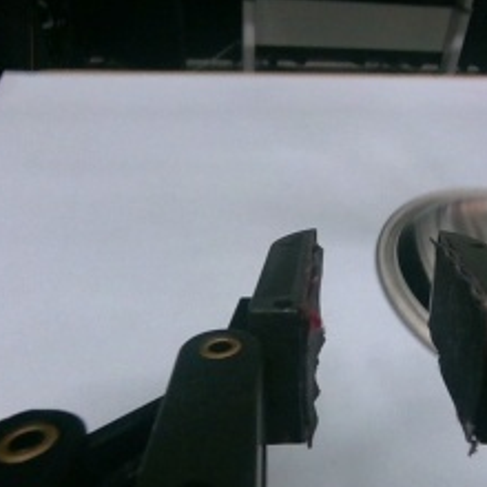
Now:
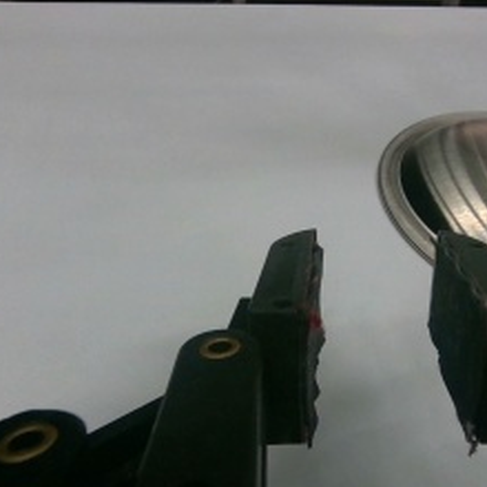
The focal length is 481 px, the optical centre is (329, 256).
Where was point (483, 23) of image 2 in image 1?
[480, 95]
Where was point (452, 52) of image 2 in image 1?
[450, 125]
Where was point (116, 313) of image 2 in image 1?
[132, 390]
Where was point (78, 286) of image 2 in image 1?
[99, 363]
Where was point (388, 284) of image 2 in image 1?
[383, 364]
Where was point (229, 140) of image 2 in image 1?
[239, 216]
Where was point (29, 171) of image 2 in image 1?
[56, 245]
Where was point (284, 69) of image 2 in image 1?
[292, 143]
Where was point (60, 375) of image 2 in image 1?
hidden
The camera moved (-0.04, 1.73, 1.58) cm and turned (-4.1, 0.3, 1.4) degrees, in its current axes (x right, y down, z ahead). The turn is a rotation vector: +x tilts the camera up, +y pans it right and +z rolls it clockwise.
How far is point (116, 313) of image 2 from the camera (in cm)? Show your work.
Same point in image 1: (132, 390)
Lens distortion: small
Without the rotation = (132, 390) rotated by (4.1, -0.3, -1.4) degrees = (135, 359)
Shift in y = 359 − 313 = 46 px
Pixels from centre = 359 − 256 = 103 px
Depth = (focal length × move down − pixels from centre × move ahead) ÷ shift = (481 × 1.73 − 103 × 1.58) ÷ 46 = (832.13 − 162.74) ÷ 46 = 669.39 ÷ 46 = 14.6 cm
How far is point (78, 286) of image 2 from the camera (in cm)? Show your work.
Same point in image 1: (99, 363)
Lens distortion: small
Without the rotation = (99, 363) rotated by (4.1, -0.3, -1.4) degrees = (101, 333)
Shift in y = 333 − 286 = 47 px
Pixels from centre = 333 − 256 = 77 px
Depth = (focal length × move down − pixels from centre × move ahead) ÷ shift = (481 × 1.73 − 77 × 1.58) ÷ 47 = (832.13 − 121.66) ÷ 47 = 710.47 ÷ 47 = 15.1 cm
